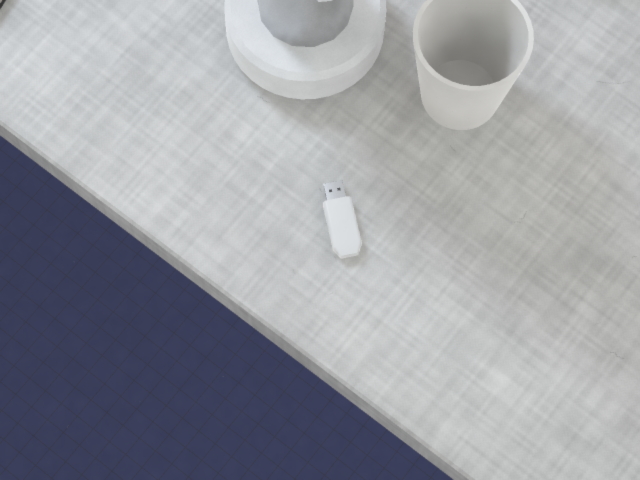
How much extra distance from the camera does the spot at pixel x=37, y=261 have compared with the spot at pixel x=432, y=2 in metres? Leave out the unit.
=> 0.969
Tell me how far into the scene the cup located at x=469, y=57 sits, measured from the camera. Answer in metres. Leave out the unit.
=> 1.039
If you measured straight from the cup located at x=469, y=57 to the USB stick located at x=341, y=220 with a ruler, what would you get in metres? Leave out the unit.
=> 0.137
I want to know how far the USB stick located at x=341, y=220 is from the camera. Answer in metres. Leave out the unit.
=> 1.001
Distance of the spot at pixel x=613, y=311 from camera < 0.6 m?
=> no
Camera-to-spot at pixel x=457, y=157 range in metres? Leave out the unit.
=> 1.025
Camera distance of the spot at pixel x=233, y=22 in metres? Leave out the unit.
=> 1.016
